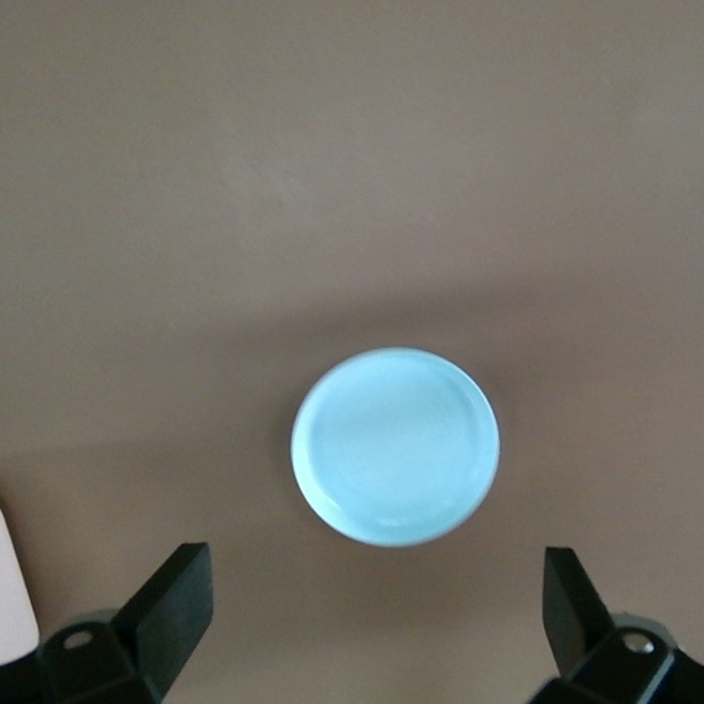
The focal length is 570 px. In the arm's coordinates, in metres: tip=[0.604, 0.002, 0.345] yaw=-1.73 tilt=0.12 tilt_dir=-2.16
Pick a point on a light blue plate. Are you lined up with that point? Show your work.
Light blue plate: pixel (395, 431)
Where the gripper would land: (362, 360)
Error right in the image ≈ 0.028 m
Error up in the image ≈ -0.069 m
Image right, in the arm's axes = (cos(yaw), sin(yaw)) = (cos(-1.73), sin(-1.73)) = (-0.159, -0.987)
Image up, in the arm's axes = (-sin(yaw), cos(yaw)) = (0.987, -0.159)
Move = error right × image right + error up × image up = 0.028 × (-0.159, -0.987) + (-0.069) × (0.987, -0.159) = (-0.073, -0.017) m
Target = tip + move = (0.604, 0.002) + (-0.073, -0.017) = (0.531, -0.015) m
Length of the move = √((-0.073)² + (-0.017)²) = 0.075 m
Lined up (within 0.02 m)? 0.075 ≥ 0.02, so no
